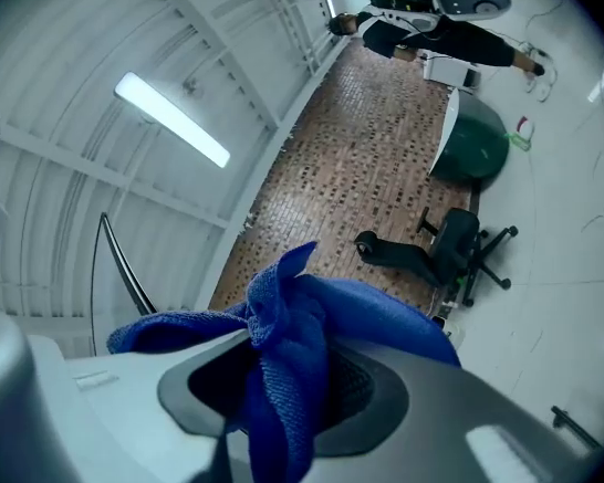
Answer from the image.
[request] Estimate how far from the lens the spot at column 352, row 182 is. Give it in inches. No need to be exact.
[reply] about 64 in
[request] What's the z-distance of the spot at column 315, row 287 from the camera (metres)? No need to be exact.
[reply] about 0.10 m
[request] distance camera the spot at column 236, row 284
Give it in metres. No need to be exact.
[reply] about 1.73 m
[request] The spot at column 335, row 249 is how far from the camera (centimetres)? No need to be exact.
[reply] about 154 cm
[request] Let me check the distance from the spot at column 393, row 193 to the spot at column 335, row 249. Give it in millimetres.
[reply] about 777 mm
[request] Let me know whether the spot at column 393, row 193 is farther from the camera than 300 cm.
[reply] no
